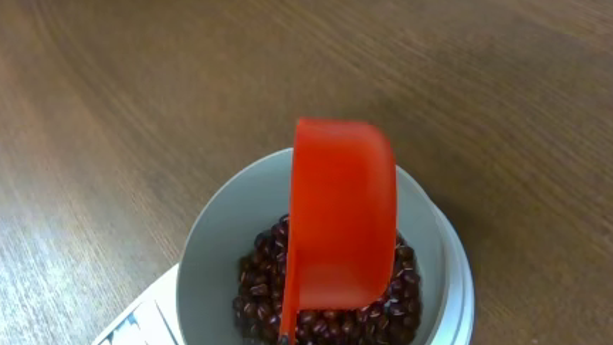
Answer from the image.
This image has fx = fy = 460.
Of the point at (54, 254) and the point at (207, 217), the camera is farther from the point at (54, 254).
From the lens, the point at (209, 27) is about 16.8 inches away.
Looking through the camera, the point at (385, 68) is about 13.4 inches away.
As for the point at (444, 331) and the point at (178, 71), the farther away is the point at (178, 71).
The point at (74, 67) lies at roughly 18.3 inches from the camera.
